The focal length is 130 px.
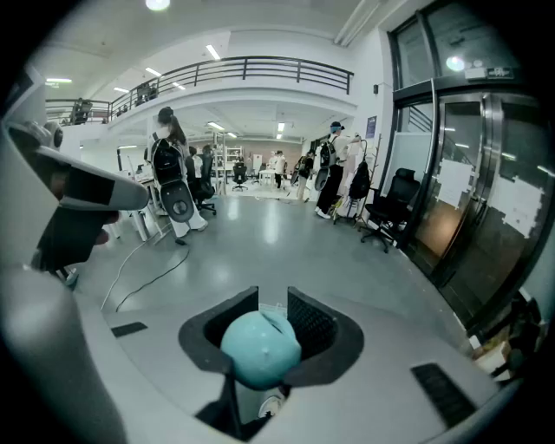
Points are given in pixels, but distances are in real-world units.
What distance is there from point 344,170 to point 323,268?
1823 millimetres

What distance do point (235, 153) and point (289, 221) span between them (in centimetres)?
406.2

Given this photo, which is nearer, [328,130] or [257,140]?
[328,130]

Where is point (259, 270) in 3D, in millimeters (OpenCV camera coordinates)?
(-170, 459, 1160)

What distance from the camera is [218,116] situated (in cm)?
279.6

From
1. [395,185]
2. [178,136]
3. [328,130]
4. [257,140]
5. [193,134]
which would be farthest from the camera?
[257,140]

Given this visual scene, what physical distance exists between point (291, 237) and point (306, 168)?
84.05 inches

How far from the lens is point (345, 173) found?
216.5 cm

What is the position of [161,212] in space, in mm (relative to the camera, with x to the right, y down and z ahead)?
(-2197, -159, 1996)

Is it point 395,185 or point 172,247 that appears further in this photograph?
point 395,185

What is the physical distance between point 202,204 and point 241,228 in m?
0.92

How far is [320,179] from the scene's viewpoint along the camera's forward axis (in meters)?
2.27

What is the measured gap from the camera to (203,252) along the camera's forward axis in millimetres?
1273

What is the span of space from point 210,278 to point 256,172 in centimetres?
472.5

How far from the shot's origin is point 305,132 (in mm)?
4206

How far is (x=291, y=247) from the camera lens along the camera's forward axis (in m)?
1.54

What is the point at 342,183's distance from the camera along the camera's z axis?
2266 mm

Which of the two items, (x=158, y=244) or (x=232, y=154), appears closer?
(x=158, y=244)

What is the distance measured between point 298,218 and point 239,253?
4.235 ft

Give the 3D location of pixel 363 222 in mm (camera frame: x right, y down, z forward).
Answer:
(1708, 23, 2346)

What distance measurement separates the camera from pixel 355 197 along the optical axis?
79.30 inches

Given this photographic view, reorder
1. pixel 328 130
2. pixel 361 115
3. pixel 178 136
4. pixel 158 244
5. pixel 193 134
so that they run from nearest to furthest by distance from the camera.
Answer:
pixel 178 136, pixel 158 244, pixel 361 115, pixel 193 134, pixel 328 130

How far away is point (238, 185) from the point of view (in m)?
4.23
